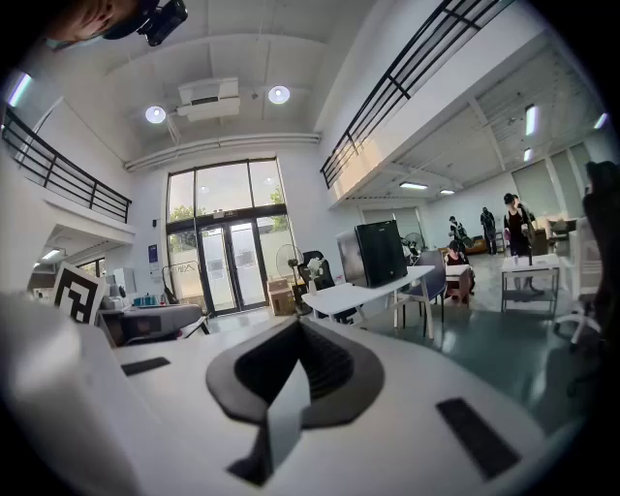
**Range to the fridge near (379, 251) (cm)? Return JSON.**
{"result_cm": 105}

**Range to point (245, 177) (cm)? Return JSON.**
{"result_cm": 399}

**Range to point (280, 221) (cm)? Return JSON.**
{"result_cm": 409}

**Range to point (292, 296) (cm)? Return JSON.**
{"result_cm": 307}

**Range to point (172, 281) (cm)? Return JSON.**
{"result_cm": 306}

